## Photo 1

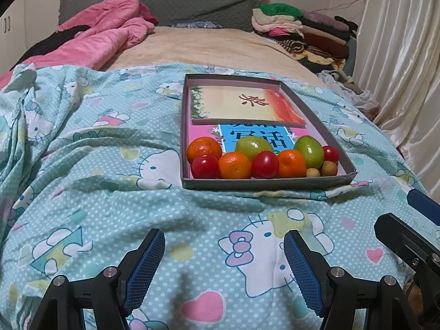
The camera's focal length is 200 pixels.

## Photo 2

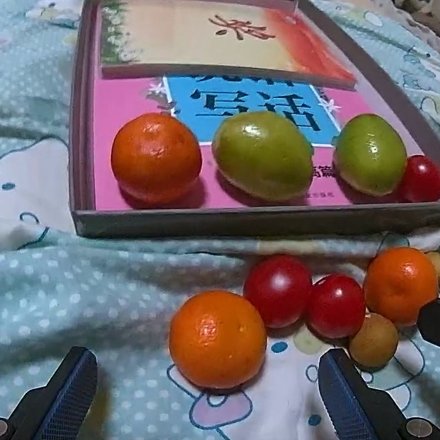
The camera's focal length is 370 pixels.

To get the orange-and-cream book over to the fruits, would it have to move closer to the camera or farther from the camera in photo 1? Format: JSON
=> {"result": "closer"}
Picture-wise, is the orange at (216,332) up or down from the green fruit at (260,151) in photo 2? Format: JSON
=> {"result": "down"}
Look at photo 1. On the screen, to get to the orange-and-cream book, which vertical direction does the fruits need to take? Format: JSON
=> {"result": "up"}
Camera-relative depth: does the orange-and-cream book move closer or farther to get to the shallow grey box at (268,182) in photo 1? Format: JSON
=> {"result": "closer"}
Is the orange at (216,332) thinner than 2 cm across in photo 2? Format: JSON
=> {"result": false}
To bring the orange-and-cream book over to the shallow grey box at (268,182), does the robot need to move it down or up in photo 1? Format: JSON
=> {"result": "down"}
